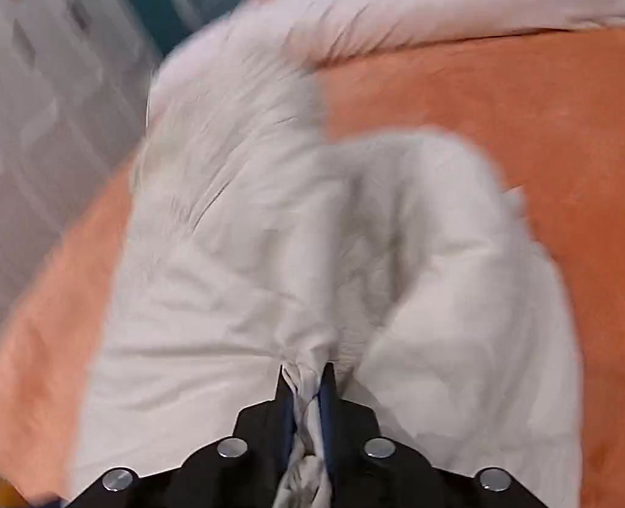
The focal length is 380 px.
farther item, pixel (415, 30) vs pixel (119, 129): Pixel (119, 129)
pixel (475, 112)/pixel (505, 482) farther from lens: Pixel (475, 112)
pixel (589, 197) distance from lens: 28.9 cm
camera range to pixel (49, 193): 130.0 cm
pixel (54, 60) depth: 132.0 cm
